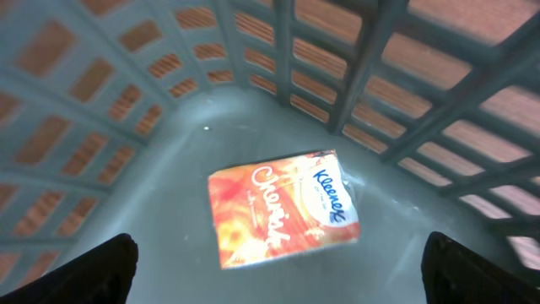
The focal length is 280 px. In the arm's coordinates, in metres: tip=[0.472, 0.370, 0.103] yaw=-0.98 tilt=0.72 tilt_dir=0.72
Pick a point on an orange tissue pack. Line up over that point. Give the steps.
Orange tissue pack: pixel (283, 212)
Going straight down, the gripper lands at: (278, 241)
Error right in the image ≈ 0.003 m
Error up in the image ≈ 0.015 m
Image right, in the arm's axes = (cos(yaw), sin(yaw)) = (cos(-0.98), sin(-0.98)) = (0.557, -0.830)
Image up, in the arm's axes = (-sin(yaw), cos(yaw)) = (0.830, 0.557)
Move = error right × image right + error up × image up = 0.003 × (0.557, -0.830) + 0.015 × (0.830, 0.557) = (0.014, 0.006) m
Target = tip + move = (0.472, 0.370) + (0.014, 0.006) = (0.486, 0.376) m
Distance to move = √(0.014² + 0.006²) = 0.015 m
Lined up to begin with (within 0.02 m)? 0.015 < 0.02, so yes
